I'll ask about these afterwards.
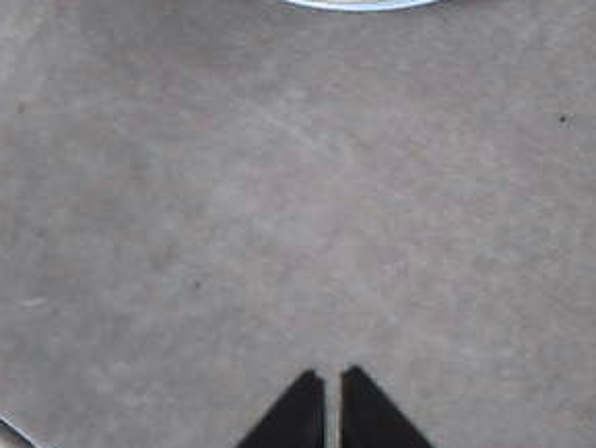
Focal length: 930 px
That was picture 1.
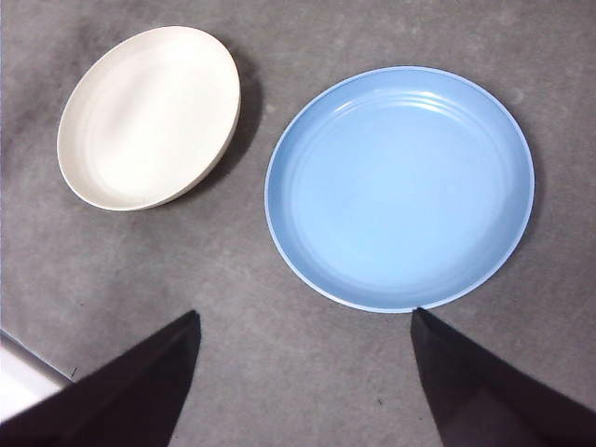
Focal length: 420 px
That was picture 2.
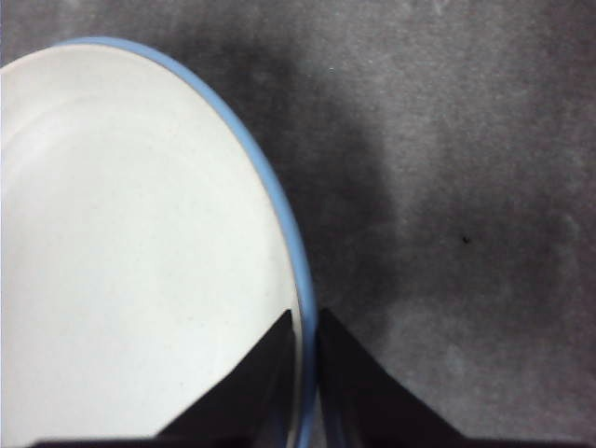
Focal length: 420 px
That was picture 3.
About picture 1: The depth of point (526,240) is 30.1 centimeters.
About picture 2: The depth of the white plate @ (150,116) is 43.4 centimeters.
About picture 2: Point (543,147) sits 32.1 centimeters from the camera.
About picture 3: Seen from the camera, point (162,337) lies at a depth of 14.4 centimeters.
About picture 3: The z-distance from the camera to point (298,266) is 11.1 centimeters.
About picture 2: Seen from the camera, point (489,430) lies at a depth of 8.0 centimeters.
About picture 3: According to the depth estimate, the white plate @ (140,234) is 14.7 centimeters from the camera.
